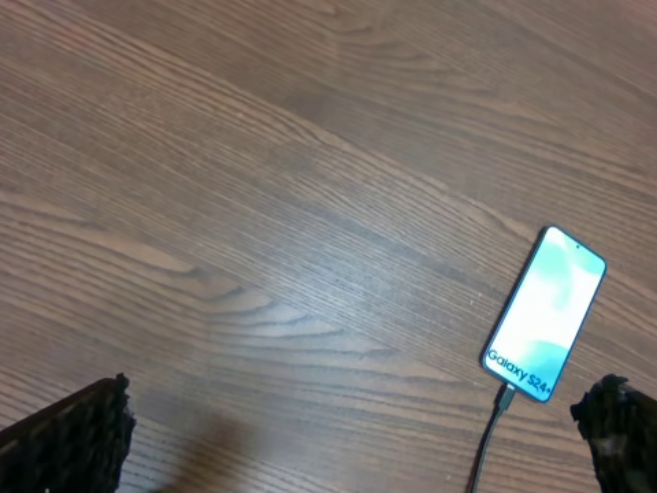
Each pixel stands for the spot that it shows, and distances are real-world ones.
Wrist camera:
How far apart, point to point, are the point at (166, 397) and the point at (486, 262)? A rough figure will do. Spell it out.

Thirty centimetres

Estimate how far from the lens the point at (97, 285) is. A rough figure will do. Spell it out.

Thirty-six centimetres

Looking at this photo, what's the depth of the point at (248, 356)? A rough figure will do. Spell it out.

Thirty-seven centimetres

What's the depth of the point at (104, 311) in this frame? A rough figure will do. Spell it out.

Thirty-six centimetres

Say the depth of the point at (166, 397). A rough figure will do. Spell it out.

Thirty-five centimetres

i need the depth for the point at (44, 356)
A rough figure will do. Spell it out.

Thirty-four centimetres

what depth is the point at (486, 262) at
A rough figure will do. Spell it out.

Forty-two centimetres

